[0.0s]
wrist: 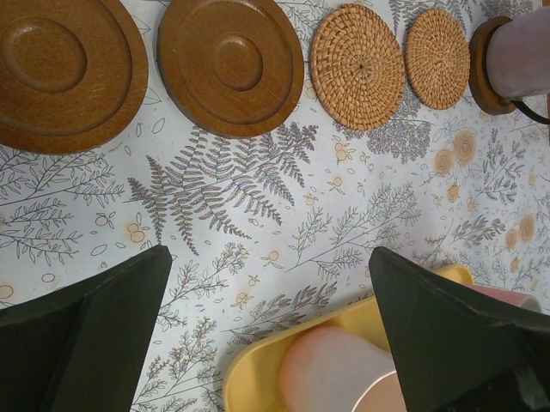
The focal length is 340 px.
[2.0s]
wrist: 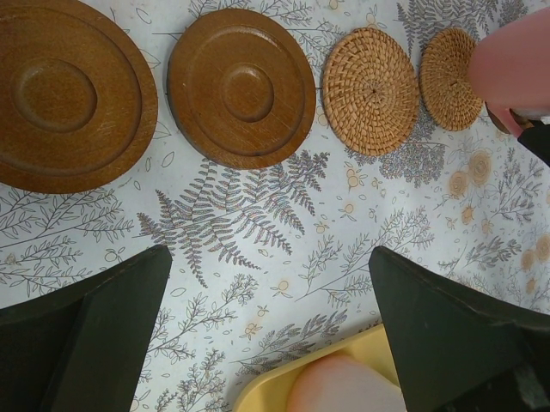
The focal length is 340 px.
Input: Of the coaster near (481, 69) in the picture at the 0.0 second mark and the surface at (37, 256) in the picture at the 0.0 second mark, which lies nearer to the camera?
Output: In the depth comparison of the coaster near (481, 69) in the picture at the 0.0 second mark and the surface at (37, 256) in the picture at the 0.0 second mark, the closer one is the surface at (37, 256) in the picture at the 0.0 second mark.
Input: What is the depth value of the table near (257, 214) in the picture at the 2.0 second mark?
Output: The z-distance from the camera to the table near (257, 214) in the picture at the 2.0 second mark is 25.5 cm.
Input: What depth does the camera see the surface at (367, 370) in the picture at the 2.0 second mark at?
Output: Seen from the camera, the surface at (367, 370) in the picture at the 2.0 second mark lies at a depth of 26.6 cm.
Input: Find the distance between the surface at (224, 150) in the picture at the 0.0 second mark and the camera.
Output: The surface at (224, 150) in the picture at the 0.0 second mark has a depth from the camera of 24.7 cm.
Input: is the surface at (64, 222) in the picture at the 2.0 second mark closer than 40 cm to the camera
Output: Yes.
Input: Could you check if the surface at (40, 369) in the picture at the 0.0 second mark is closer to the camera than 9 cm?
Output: Yes.
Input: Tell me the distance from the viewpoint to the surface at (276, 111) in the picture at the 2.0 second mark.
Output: Relative to the camera, the surface at (276, 111) in the picture at the 2.0 second mark sits at a depth of 24.5 cm.
